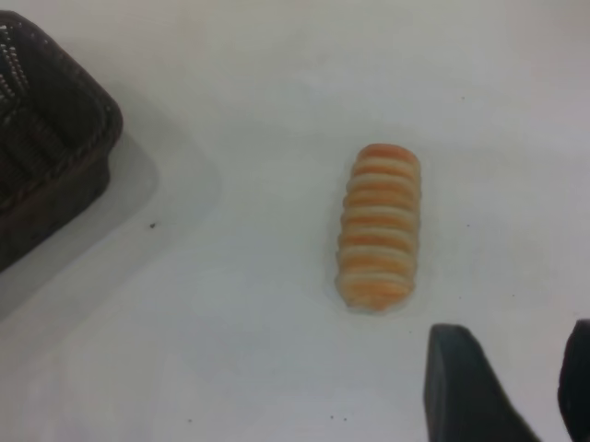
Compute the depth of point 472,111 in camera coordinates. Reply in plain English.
Approximately 53.3 centimetres.
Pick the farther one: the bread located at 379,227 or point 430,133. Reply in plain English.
Point 430,133 is further.
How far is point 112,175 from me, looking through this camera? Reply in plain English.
It's roughly 52.7 centimetres from the lens.
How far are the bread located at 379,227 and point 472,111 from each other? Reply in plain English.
Roughly 17.6 centimetres in a straight line.
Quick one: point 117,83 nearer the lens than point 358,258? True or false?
false
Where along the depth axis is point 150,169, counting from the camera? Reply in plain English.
52.7 centimetres.
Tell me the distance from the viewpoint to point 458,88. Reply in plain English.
Approximately 54.7 centimetres.
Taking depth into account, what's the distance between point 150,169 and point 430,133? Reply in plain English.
roughly 26.4 centimetres
